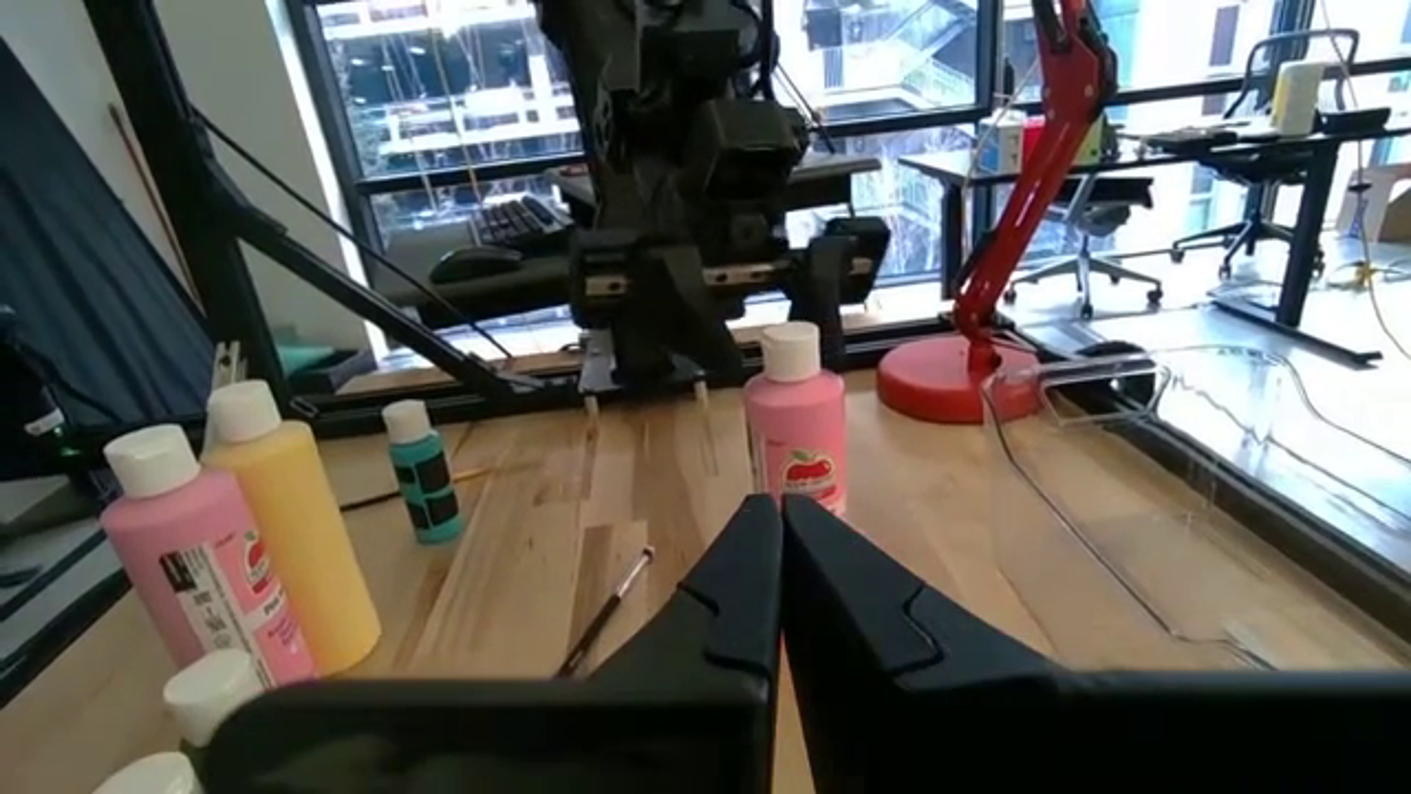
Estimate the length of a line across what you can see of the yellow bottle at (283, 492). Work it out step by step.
True size ≈ 16.6 cm
Edge pixels: (224, 386), (370, 650)
Apparent size = √((370 - 224)² + (650 - 386)²) = 302 px
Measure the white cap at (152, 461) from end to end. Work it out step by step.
True size ≈ 2.9 cm
Edge pixels: (139, 431), (165, 491)
Apparent size = √((165 - 139)² + (491 - 431)²) = 65 px
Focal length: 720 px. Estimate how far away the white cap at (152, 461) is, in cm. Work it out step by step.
Distance from the camera = focal length × true size / apparent size = 720 × 2.9 / 65 = 32.1 cm
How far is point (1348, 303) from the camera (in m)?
2.944
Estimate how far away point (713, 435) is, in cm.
61.7
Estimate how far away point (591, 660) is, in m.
0.382
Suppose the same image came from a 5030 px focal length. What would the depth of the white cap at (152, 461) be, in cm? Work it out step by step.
Distance from the camera = focal length × true size / apparent size = 5030 × 2.9 / 65 = 224.4 cm
